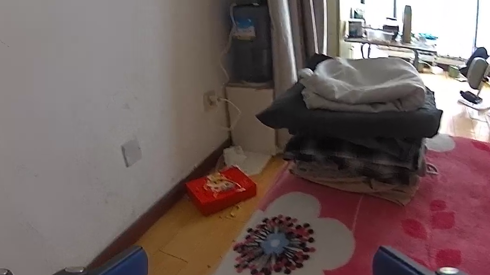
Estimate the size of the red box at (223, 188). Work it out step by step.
Real size ≈ 27.1 cm
Endpoints: (192, 201), (250, 178)
Size in pixels = √((250 − 192)² + (201 − 178)²) = 62 px
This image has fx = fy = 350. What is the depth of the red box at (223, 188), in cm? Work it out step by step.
Depth = focal length × real size ÷ size in pixels = 350 × 27.1 ÷ 62 = 153.0 cm
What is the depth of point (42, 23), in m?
0.769
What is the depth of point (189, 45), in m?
1.378
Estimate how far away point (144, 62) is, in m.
1.179
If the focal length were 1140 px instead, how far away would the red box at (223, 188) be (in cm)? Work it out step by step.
Depth = focal length × real size ÷ size in pixels = 1140 × 27.1 ÷ 62 = 498.3 cm
